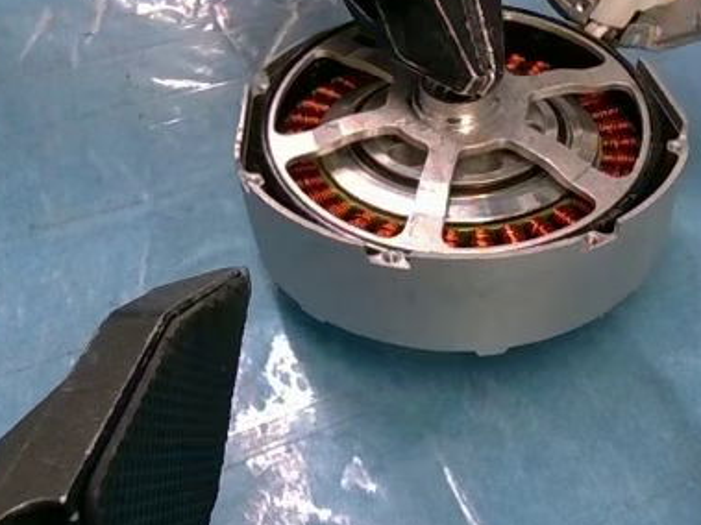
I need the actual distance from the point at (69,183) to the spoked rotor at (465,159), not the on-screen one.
11.8 cm.
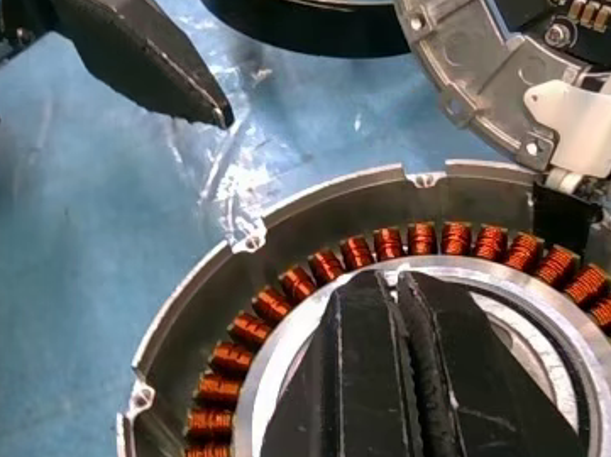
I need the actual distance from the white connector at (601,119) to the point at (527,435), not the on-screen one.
6.5 cm.
